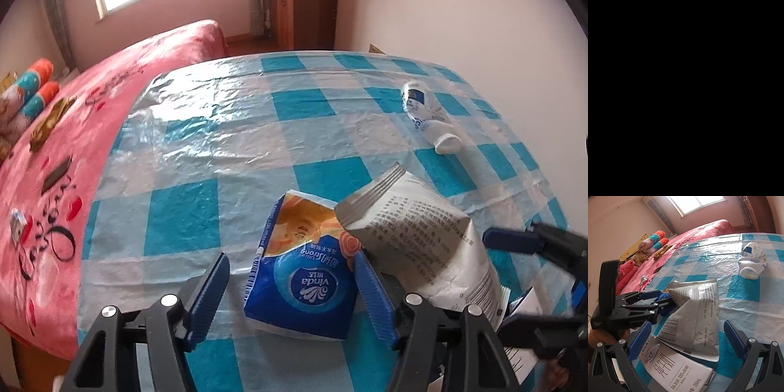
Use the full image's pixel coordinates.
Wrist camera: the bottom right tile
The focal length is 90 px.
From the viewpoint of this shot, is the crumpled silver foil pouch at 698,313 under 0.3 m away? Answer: yes
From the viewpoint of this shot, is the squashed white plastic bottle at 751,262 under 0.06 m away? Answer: no
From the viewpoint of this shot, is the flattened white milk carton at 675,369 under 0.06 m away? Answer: no
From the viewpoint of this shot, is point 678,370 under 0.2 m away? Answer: yes
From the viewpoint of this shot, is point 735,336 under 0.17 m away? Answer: yes
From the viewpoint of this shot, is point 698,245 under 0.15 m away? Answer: no
